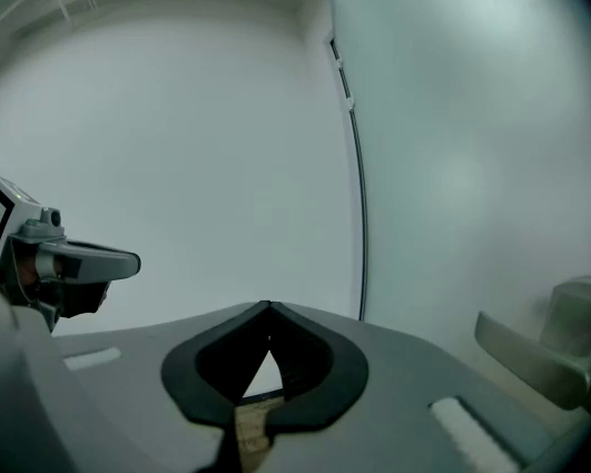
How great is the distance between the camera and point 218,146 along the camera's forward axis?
598 mm

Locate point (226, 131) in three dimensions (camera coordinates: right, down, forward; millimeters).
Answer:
(-293, -457, 611)

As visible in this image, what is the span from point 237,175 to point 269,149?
0.20 m

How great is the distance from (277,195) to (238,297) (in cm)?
44.9

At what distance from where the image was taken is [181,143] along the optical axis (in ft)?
1.75

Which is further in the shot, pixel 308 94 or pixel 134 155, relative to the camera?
pixel 308 94

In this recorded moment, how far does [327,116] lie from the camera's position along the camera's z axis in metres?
0.80

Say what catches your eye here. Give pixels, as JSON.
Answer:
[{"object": "handle", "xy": [554, 347]}]

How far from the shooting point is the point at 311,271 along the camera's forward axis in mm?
741

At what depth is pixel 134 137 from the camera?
44.8 centimetres

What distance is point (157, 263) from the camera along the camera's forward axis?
501 millimetres

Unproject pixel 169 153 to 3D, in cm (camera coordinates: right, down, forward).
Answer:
(-50.2, -33.5, 51.5)

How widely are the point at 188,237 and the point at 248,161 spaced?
1.296 ft

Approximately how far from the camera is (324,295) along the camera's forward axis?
0.77m

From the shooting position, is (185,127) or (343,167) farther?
(343,167)

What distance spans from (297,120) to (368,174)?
1.470 ft

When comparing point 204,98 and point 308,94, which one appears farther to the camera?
point 308,94

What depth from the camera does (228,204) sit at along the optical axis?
2.015ft
